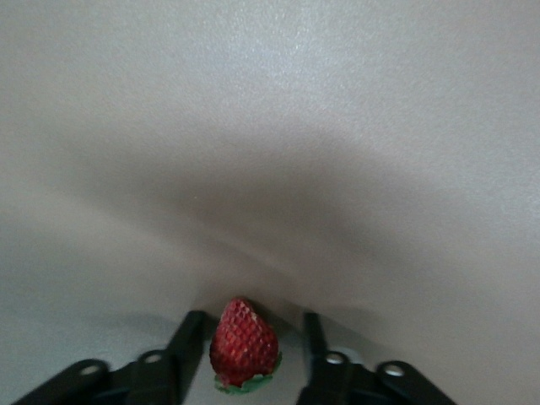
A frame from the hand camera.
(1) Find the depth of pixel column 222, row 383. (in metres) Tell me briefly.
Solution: 0.129 m, roughly.
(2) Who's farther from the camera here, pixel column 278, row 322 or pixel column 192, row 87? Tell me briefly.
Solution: It would be pixel column 278, row 322.
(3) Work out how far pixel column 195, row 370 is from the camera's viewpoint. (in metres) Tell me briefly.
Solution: The depth is 0.146 m.
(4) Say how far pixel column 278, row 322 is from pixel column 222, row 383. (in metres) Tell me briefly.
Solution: It's about 0.035 m.
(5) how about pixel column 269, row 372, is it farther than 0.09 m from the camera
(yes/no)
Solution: yes
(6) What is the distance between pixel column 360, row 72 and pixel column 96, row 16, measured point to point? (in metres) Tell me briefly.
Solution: Somewhere around 0.098 m.
